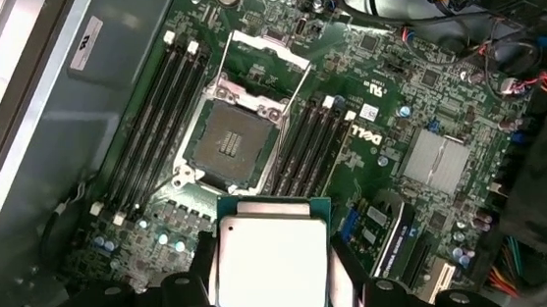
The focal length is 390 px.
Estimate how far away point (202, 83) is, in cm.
32.1
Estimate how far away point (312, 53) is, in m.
0.322
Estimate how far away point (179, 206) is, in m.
0.317
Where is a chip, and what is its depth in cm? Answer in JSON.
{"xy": [430, 76], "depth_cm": 32.1}
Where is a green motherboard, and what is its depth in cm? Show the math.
Pixel: (267, 95)
Endpoints: (127, 109), (475, 254)
Apparent span = sqrt((475 - 127)**2 + (254 - 109)**2) = 377 px
Actual span ~ 30.4 cm
Depth = focal length * actual span / apparent span = 390 * 30.4 / 377 = 31.4 cm
